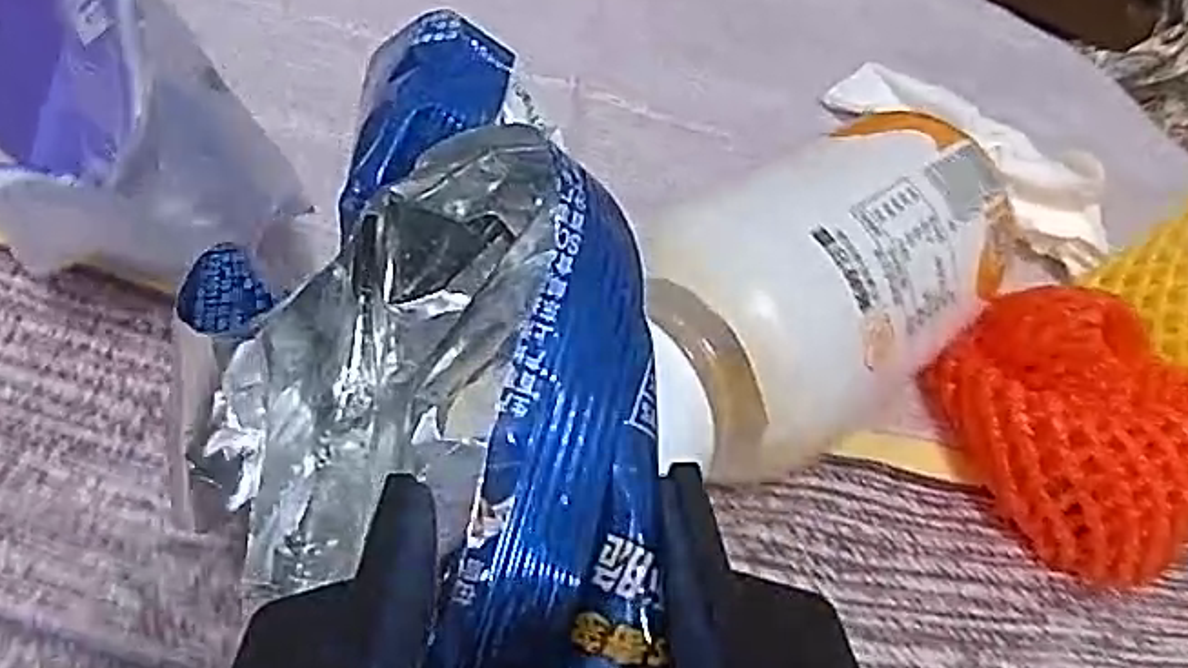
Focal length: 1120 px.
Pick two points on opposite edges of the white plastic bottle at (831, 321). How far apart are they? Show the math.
Real size ≈ 5.9 cm
Edges: (763, 166), (876, 421)
Size in pixels = √((876 − 763)² + (421 − 166)²) = 279 px
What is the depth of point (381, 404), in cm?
13.5
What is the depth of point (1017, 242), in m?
0.352
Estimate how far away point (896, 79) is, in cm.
37.9
